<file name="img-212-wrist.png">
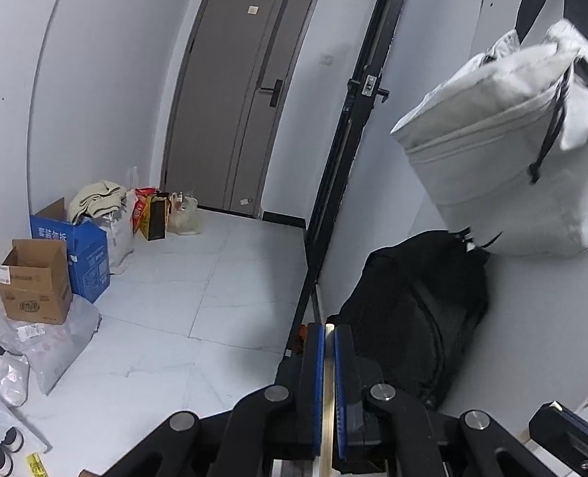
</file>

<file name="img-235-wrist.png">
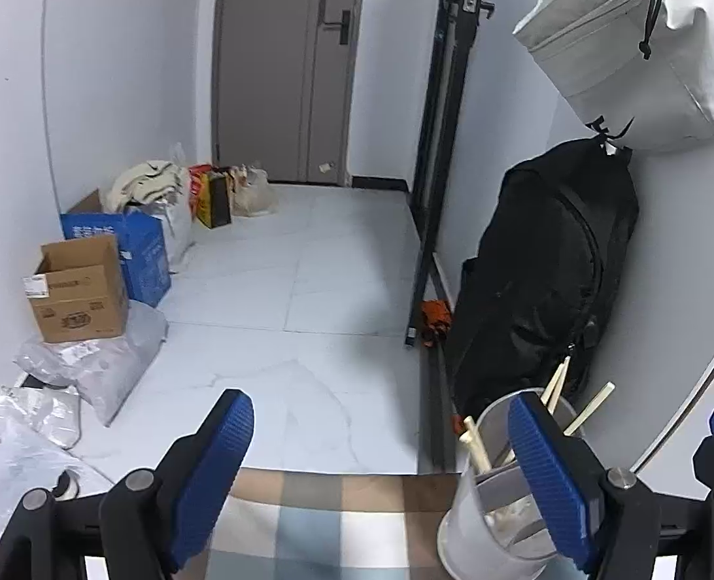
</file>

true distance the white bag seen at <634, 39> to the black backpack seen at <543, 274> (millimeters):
284
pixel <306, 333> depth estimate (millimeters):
1237
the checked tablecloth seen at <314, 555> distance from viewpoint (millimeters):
312
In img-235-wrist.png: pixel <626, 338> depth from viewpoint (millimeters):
441
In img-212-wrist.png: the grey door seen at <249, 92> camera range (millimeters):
2029
